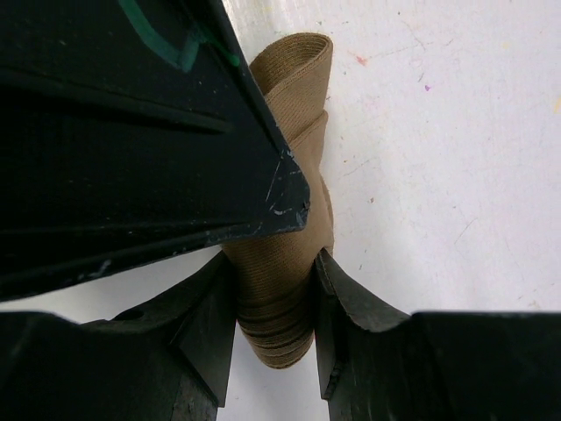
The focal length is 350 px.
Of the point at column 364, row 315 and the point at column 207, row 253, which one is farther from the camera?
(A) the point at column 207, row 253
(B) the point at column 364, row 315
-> A
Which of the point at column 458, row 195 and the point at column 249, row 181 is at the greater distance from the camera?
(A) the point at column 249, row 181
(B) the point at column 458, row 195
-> B
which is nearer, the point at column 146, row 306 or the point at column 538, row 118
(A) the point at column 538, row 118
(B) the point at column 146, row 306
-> B
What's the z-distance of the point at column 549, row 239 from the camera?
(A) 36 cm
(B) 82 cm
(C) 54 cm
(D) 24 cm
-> D
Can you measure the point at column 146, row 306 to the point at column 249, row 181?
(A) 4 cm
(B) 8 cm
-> A
